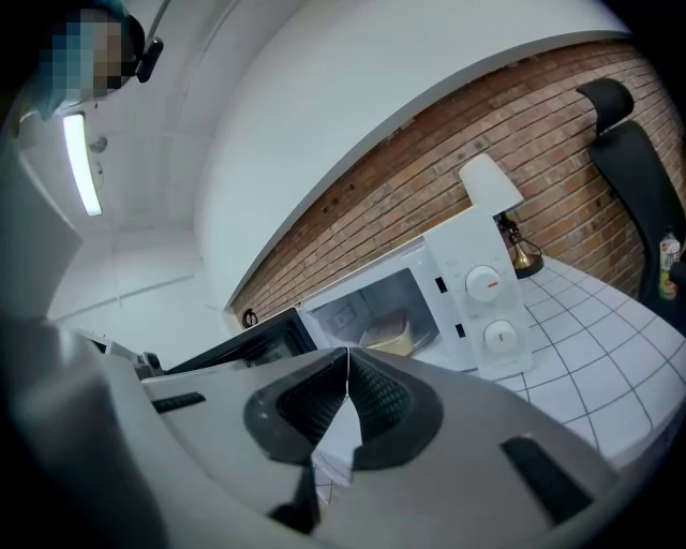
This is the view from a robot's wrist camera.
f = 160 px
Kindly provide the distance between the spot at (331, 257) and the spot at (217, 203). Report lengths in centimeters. 137.6
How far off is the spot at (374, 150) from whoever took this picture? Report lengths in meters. 0.622
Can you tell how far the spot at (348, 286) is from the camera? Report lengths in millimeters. 302
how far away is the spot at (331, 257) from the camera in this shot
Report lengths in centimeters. 90.6
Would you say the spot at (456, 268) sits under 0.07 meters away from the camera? No
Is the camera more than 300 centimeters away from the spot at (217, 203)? No
